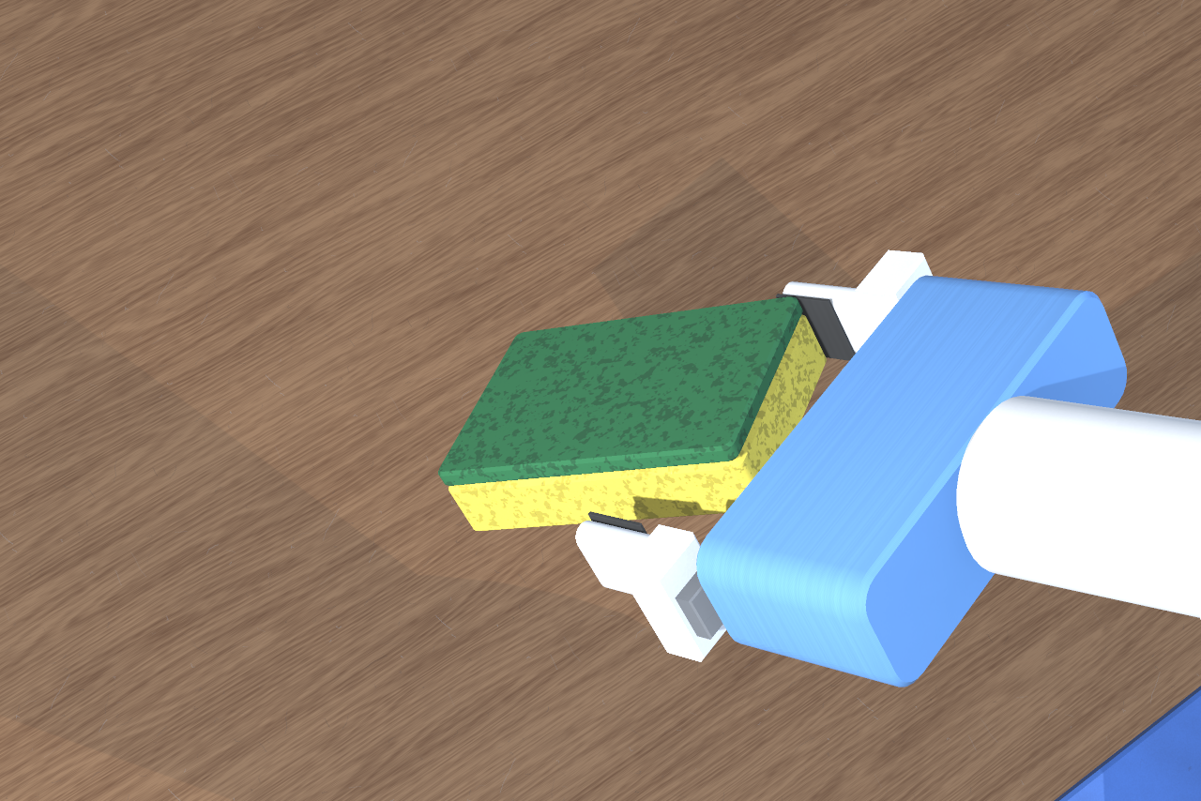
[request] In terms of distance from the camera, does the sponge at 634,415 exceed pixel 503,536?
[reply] No
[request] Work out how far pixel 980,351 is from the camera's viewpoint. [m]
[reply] 0.57 m
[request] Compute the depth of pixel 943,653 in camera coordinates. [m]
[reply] 1.79 m
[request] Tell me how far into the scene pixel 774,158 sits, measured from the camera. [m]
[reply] 1.94 m
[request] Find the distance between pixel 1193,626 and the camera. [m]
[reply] 1.83 m
